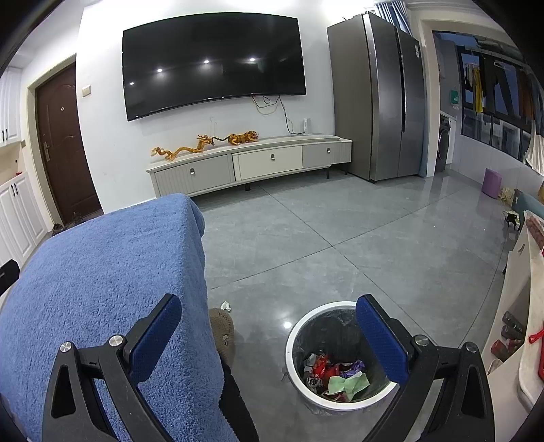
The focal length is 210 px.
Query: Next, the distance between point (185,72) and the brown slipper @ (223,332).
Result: approximately 1734 mm
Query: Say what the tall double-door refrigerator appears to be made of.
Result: It appears to be made of grey metal.
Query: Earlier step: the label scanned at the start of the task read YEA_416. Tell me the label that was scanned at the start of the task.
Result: YEA_416
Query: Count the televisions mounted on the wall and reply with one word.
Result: One
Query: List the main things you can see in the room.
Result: There is a wall-mounted TV, a low cabinet, a refrigerator, a brown door, a blue-covered surface, a round bin with rubbish in it and some hanging clothes.
